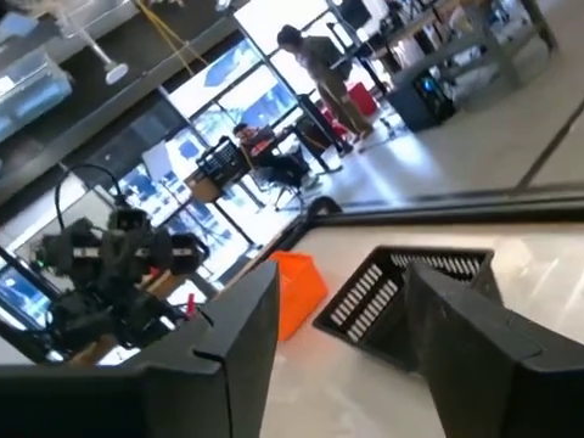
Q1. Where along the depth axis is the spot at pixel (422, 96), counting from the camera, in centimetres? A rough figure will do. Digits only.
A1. 298

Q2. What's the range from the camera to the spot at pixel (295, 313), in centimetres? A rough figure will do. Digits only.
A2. 53

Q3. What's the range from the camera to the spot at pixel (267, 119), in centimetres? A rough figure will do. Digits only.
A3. 355

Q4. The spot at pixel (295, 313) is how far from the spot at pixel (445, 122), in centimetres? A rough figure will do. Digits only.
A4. 292

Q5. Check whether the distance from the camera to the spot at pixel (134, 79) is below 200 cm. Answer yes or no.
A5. No

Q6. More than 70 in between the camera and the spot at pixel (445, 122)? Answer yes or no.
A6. Yes

